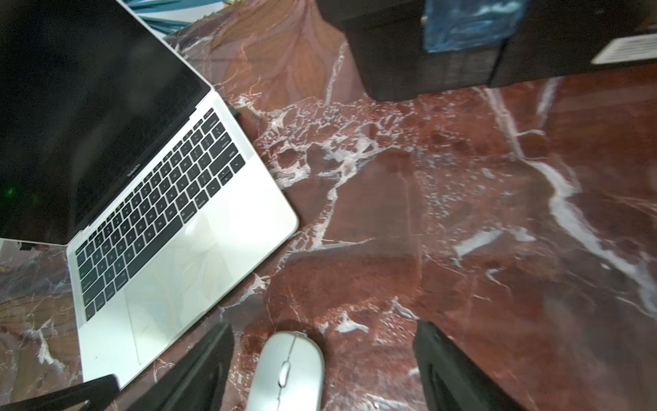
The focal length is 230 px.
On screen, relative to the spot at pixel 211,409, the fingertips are higher.
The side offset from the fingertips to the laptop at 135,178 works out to 25.6 cm to the left.
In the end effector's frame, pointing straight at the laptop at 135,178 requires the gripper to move down.
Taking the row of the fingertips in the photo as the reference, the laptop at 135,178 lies above it.
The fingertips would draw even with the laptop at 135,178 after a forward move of 22.6 cm.
